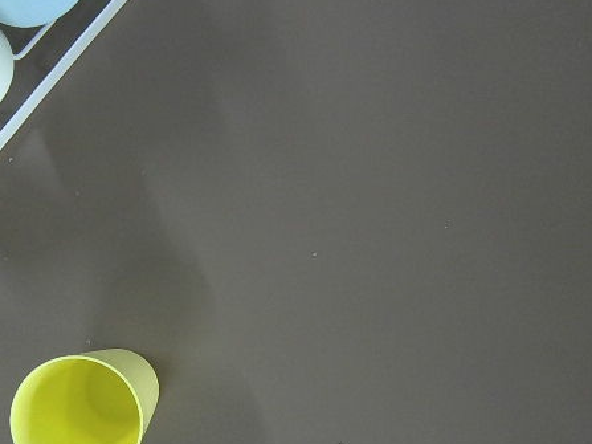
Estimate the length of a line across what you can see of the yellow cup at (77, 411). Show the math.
Actual span ≈ 8.3 cm
Edge pixels: (19, 388), (142, 437)
Span in the image = sqrt((142 - 19)^2 + (437 - 388)^2) = 132 px
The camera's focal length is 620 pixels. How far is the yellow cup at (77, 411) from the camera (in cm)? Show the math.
Distance from the camera = focal length * actual span / span in the image = 620 * 8.3 / 132 = 39.0 cm
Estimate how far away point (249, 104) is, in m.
0.415
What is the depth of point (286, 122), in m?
0.414
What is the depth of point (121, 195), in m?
0.419
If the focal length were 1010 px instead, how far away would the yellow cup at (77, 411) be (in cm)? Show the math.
Distance from the camera = focal length * actual span / span in the image = 1010 * 8.3 / 132 = 63.5 cm
